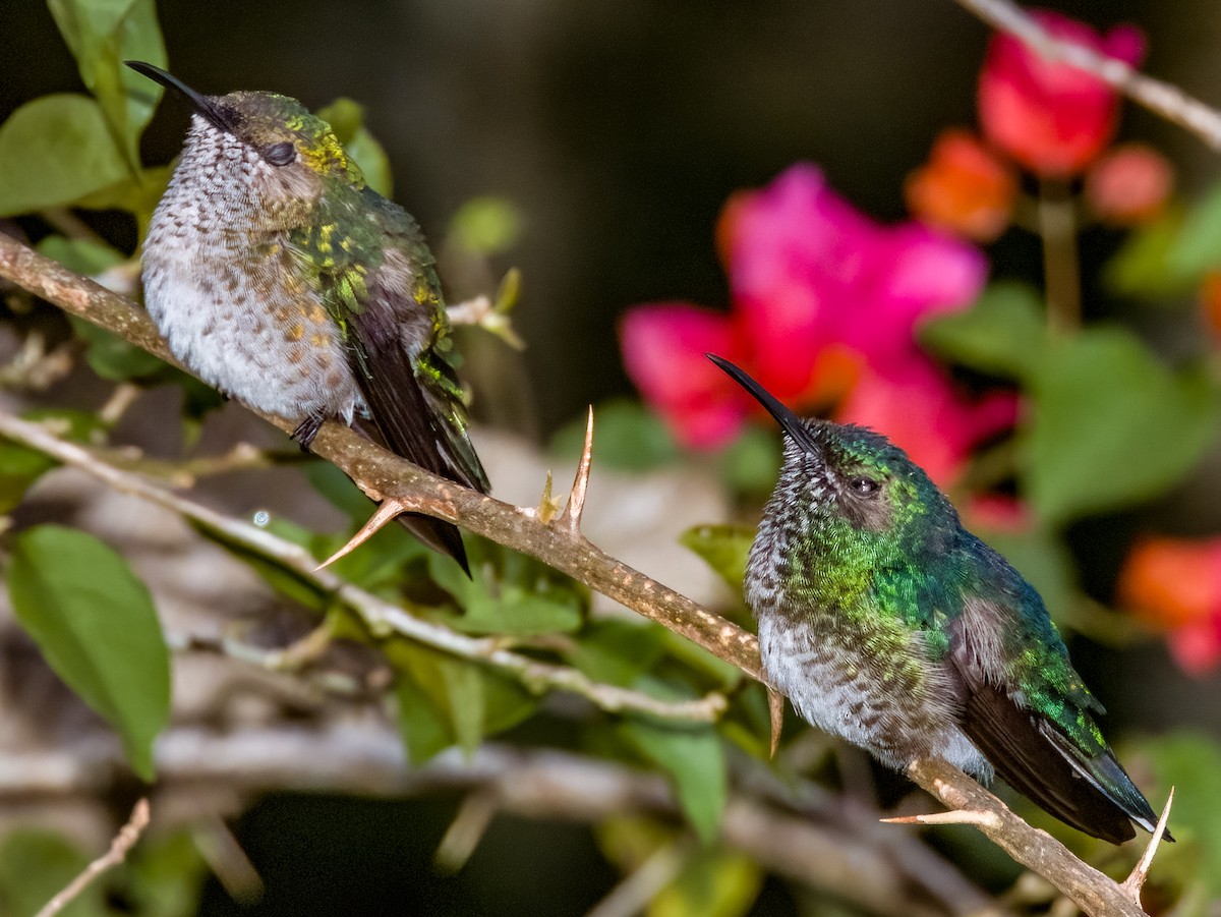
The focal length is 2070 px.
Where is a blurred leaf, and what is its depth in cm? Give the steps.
Pixel: (96, 630)
Opposite edges: (35, 527), (152, 777)
Size in the image = sqrt((152 - 35)^2 + (777 - 527)^2) = 276 px
True size: about 4.2 cm
Distance from the camera = focal length * true size / size in the image = 2070 * 4.2 / 276 = 31.5 cm
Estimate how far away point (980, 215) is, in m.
0.45
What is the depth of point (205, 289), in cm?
30.6
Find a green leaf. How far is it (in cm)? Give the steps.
Pixel: (508, 593)
Opposite edges: (428, 573), (584, 612)
Size in the image = sqrt((584 - 428)^2 + (612 - 573)^2) = 161 px
True size: about 2.5 cm
Distance from the camera = focal length * true size / size in the image = 2070 * 2.5 / 161 = 32.1 cm
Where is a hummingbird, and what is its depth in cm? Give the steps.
Pixel: (306, 288)
Opposite edges: (138, 61), (468, 574)
Size in the image = sqrt((468 - 138)^2 + (574 - 61)^2) = 610 px
True size: about 9.0 cm
Distance from the camera = focal length * true size / size in the image = 2070 * 9.0 / 610 = 30.5 cm
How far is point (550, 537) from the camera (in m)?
0.25
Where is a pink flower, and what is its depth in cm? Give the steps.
Pixel: (818, 326)
Opposite edges: (628, 311), (1012, 399)
Size in the image = sqrt((1012 - 628)^2 + (399 - 311)^2) = 394 px
True size: about 7.5 cm
Distance from the camera = focal length * true size / size in the image = 2070 * 7.5 / 394 = 39.4 cm
